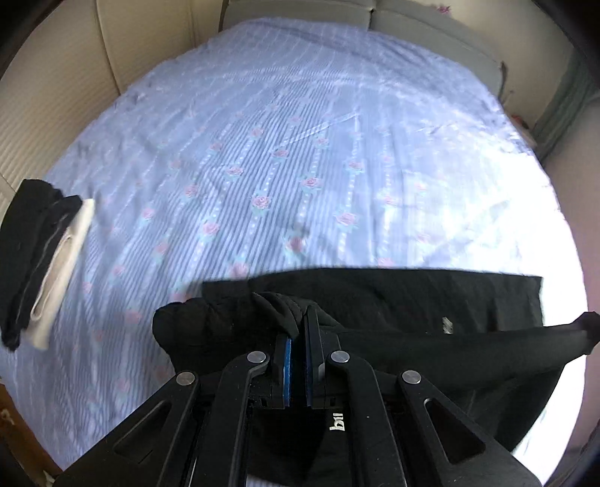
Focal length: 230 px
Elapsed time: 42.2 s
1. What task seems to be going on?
Folding clothes
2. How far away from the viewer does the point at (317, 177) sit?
26.0 cm.
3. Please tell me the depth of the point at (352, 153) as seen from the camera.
28.1 cm.
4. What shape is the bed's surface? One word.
Rectangular
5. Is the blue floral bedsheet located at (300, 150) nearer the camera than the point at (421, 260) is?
Nope.
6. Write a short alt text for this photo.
A gripper handles a black garment laid on a bed with a blue floral sheet.
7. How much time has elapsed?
42.2 s
